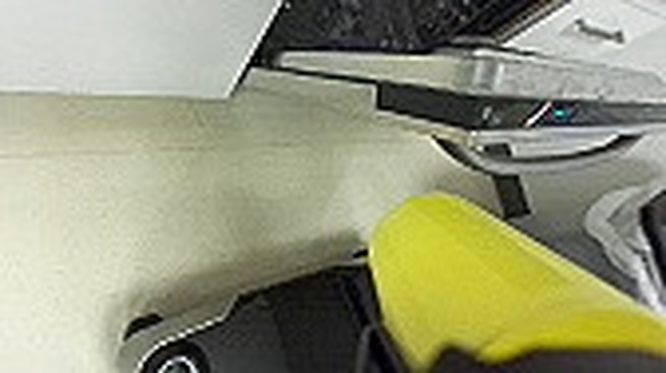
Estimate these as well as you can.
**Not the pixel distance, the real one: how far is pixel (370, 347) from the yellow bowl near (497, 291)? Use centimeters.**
4.8 cm.

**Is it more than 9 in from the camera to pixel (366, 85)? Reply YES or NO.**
YES.

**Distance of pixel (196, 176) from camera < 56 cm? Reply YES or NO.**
NO.

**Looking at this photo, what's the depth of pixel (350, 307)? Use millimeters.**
754 mm.

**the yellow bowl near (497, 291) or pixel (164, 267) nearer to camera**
The yellow bowl near (497, 291).

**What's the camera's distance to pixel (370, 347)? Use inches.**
5.0 in.

